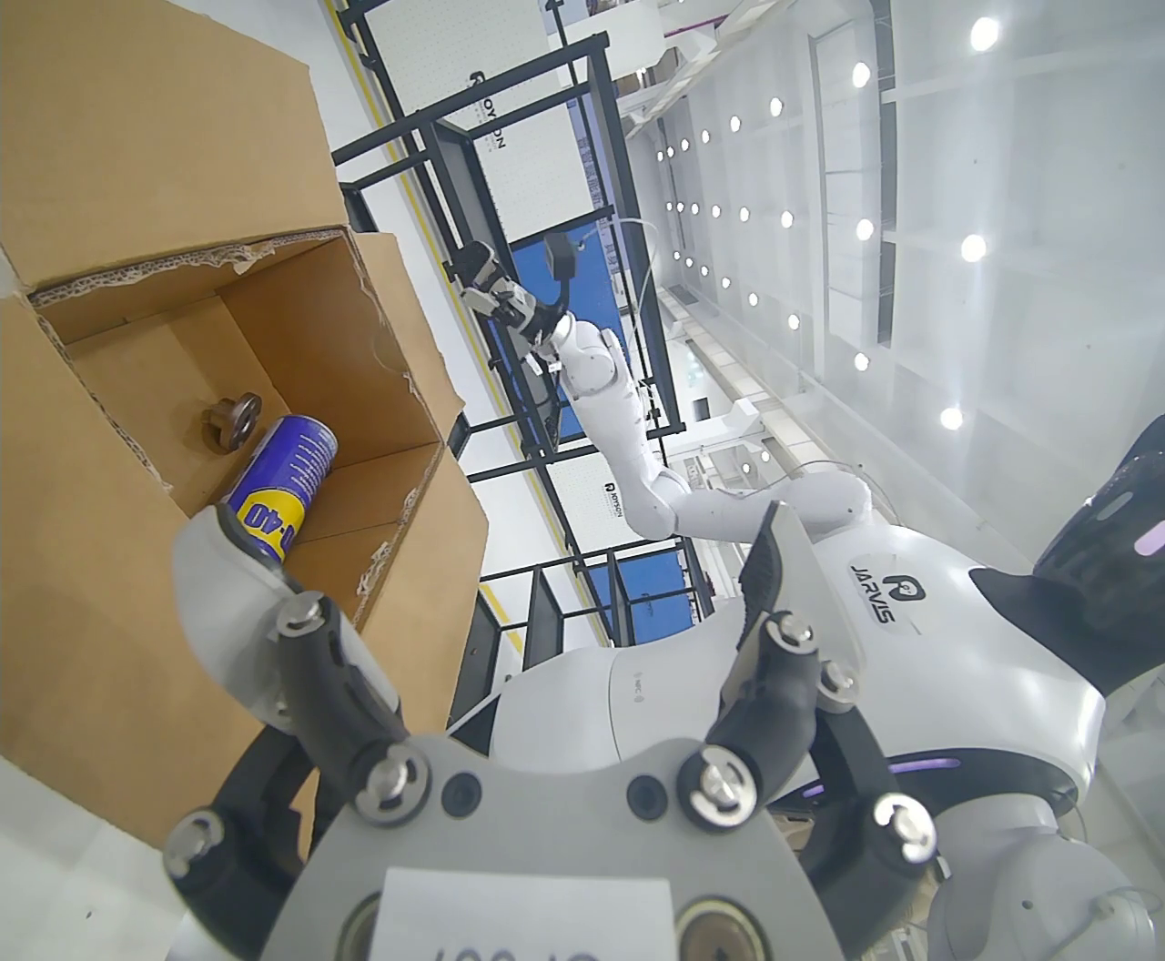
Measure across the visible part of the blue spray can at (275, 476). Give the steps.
Physical size ≈ 5.7 cm
Edges: (253, 463), (312, 500)
Size in pixels = √((312 − 253)² + (500 − 463)²) = 70 px
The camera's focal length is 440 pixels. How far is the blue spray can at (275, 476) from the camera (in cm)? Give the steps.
Distance = focal length × physical size ÷ size in pixels = 440 × 5.7 ÷ 70 = 35.8 cm
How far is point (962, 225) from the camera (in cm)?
349.8
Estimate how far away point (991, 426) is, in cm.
383.2
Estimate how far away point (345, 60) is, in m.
2.146
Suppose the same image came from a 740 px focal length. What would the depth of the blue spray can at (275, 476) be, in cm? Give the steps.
Distance = focal length × physical size ÷ size in pixels = 740 × 5.7 ÷ 70 = 60.3 cm
